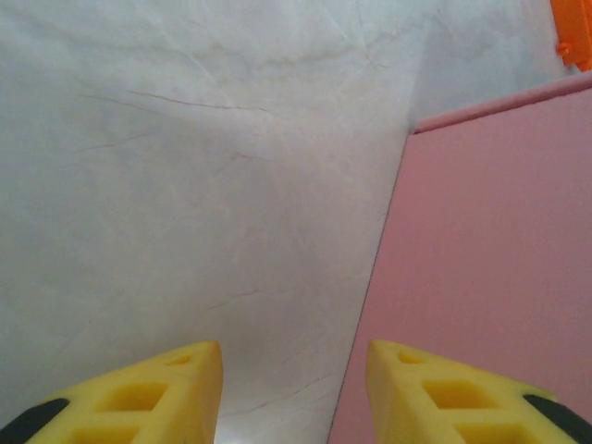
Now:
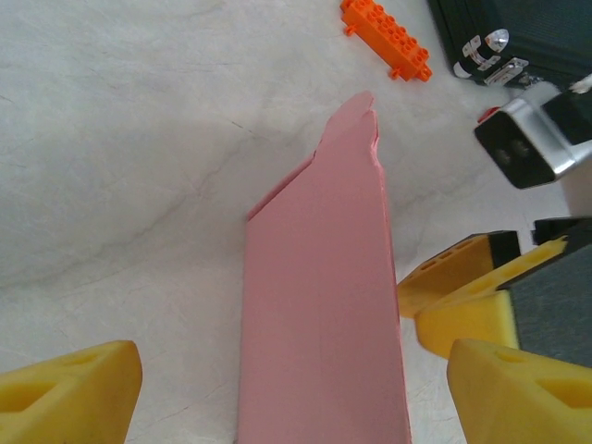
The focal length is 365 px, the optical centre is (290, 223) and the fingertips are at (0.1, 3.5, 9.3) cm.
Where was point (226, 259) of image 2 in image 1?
[374, 174]
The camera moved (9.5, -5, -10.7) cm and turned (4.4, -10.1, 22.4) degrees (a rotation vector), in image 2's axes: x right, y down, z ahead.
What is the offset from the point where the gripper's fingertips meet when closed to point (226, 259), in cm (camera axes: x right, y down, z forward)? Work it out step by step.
Same point in image 1: (374, 174)
Lens distortion: small
Without the rotation = (374, 174) rotated by (-4.4, 10.1, -22.4) degrees = (421, 158)
Shift in x = 421 - 226 = 195 px
Pixels from centre = 421 - 290 = 131 px
Depth = (focal length × move right - pixels from centre × move ahead) / shift = (365 × 9.5 - 131 × (-10.7)) / 195 = (3467.5 - (-1401.7)) / 195 = 4869.2 / 195 = 25.0 cm
Right of the camera = (x - centre x) × depth / focal length = (226 - 290) × 25.0 / 365 = -4.4 cm
Down from the camera = (y - centre y) × depth / focal length = (259 - 223) × 25.0 / 365 = 2.5 cm
From the fingertips = (right, down, depth) - fingertips = (-4.4, 2.5, 25.0) - (0.1, 3.5, 9.3) = (-4.5, -1.0, 15.7) cm
Between the fingers? no
